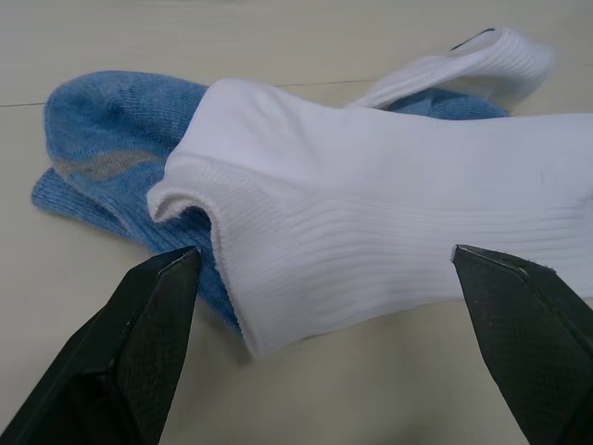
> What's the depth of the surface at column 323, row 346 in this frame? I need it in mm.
Roughly 111 mm
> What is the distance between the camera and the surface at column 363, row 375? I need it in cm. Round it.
Roughly 11 cm
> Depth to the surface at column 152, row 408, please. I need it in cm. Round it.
Roughly 7 cm
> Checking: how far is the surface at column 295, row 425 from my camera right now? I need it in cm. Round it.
Roughly 10 cm
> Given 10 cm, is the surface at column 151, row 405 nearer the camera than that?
Yes
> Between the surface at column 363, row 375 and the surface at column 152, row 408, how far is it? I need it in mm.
Roughly 62 mm
